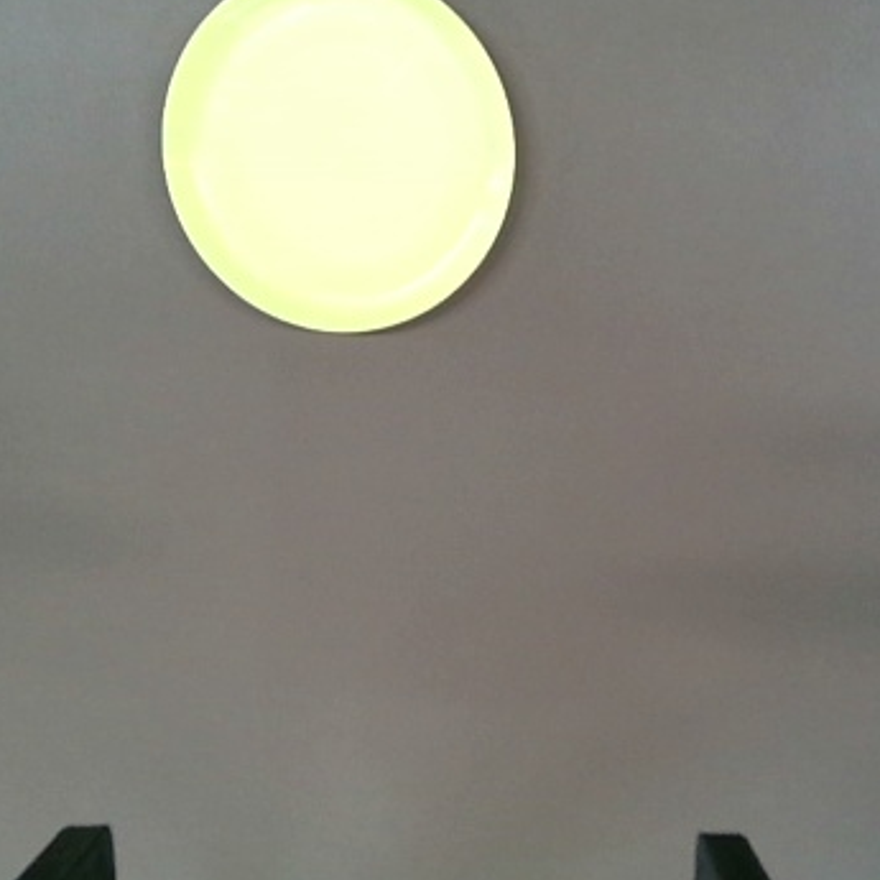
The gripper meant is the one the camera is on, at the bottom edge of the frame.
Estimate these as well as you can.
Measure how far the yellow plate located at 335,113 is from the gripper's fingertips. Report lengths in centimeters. 44.8
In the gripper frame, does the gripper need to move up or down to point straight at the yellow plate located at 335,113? up
